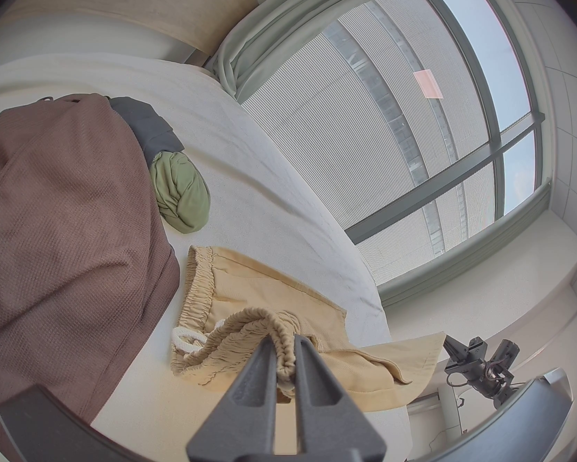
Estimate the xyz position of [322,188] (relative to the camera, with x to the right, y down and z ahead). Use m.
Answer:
(0.252, -0.317, 1.328)

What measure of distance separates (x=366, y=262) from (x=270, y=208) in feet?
4.49

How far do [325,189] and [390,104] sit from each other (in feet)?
2.48

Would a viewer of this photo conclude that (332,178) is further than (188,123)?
Yes

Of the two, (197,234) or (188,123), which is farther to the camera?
(188,123)

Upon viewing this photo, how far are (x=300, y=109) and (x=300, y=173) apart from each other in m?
0.43

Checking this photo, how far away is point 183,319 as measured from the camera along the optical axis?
0.15 metres

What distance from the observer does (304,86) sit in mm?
917

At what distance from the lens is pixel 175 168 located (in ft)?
0.73

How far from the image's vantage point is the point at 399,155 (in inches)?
45.46

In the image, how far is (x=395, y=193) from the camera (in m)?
1.33

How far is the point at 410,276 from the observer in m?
1.54

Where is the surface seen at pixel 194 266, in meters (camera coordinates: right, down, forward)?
(-0.113, 0.041, 0.198)

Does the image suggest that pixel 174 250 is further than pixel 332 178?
No

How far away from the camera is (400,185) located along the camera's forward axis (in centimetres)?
129.1

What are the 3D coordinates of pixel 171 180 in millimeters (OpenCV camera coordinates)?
(-158, -72, 213)

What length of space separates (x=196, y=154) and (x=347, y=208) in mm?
1280

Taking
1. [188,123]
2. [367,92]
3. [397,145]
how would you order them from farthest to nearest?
[397,145]
[367,92]
[188,123]

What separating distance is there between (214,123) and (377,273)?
183.1 cm

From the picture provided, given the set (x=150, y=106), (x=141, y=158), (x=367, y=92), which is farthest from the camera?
(x=367, y=92)

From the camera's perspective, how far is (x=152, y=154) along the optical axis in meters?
0.20

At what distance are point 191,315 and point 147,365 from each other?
0.07 meters

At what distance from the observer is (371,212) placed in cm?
144.2
